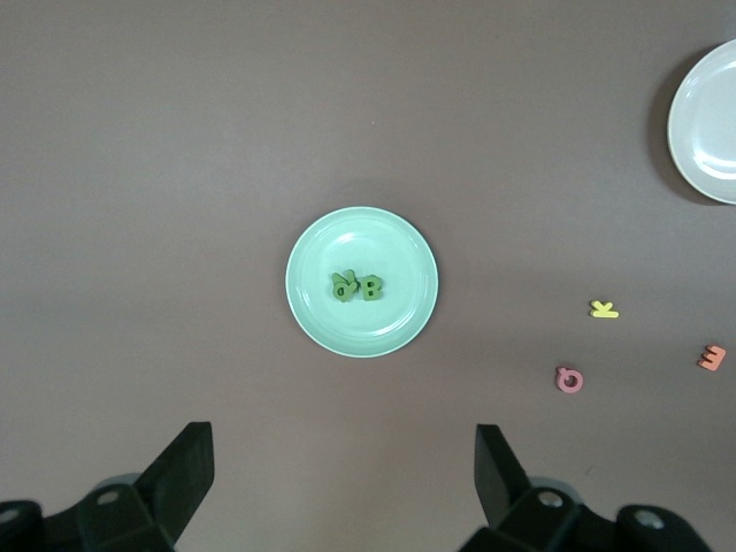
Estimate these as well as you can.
### Find the depth of the green plate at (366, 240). (in cm) Just the number.
59.8

### Report the horizontal and vertical correction that brings the gripper in line with the green plate. (in cm) Just the number. Positive means right and down.
0.2, -7.7

